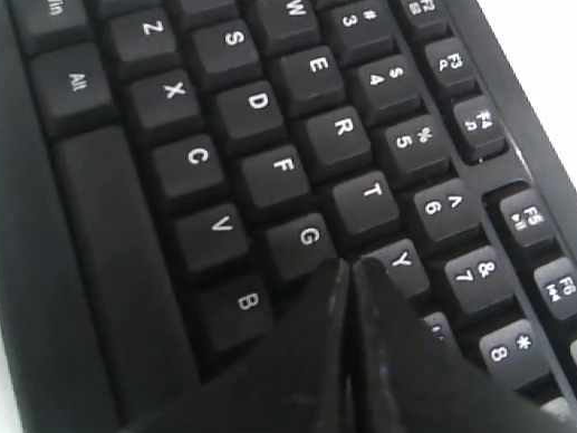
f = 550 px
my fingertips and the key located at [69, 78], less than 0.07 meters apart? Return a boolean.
False
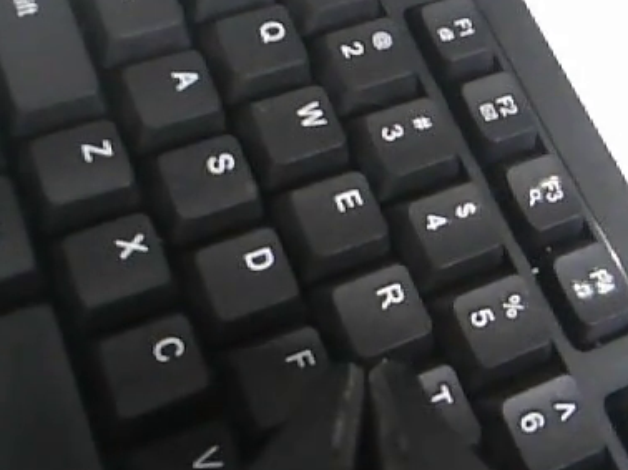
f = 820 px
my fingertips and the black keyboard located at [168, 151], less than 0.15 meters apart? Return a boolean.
True
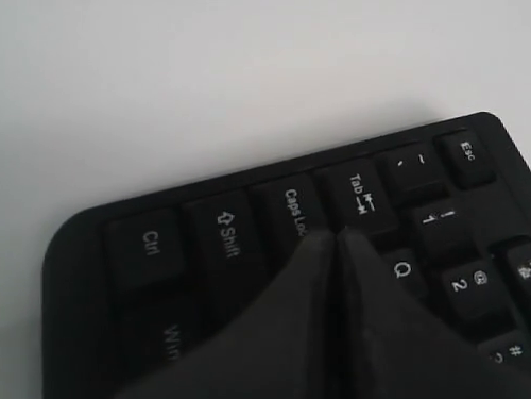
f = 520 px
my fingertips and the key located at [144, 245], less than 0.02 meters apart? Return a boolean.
False
